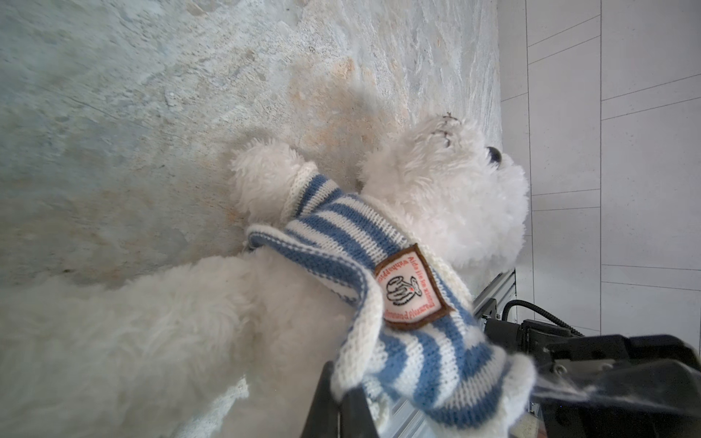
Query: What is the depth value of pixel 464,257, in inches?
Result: 6.3 in
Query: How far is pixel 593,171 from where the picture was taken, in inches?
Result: 21.5 in
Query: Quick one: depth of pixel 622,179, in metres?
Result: 0.519 m
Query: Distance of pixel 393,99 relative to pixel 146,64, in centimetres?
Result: 23.2 cm
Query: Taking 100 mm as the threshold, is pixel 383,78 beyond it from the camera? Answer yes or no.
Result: yes
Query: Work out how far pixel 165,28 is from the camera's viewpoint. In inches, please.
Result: 5.3 in
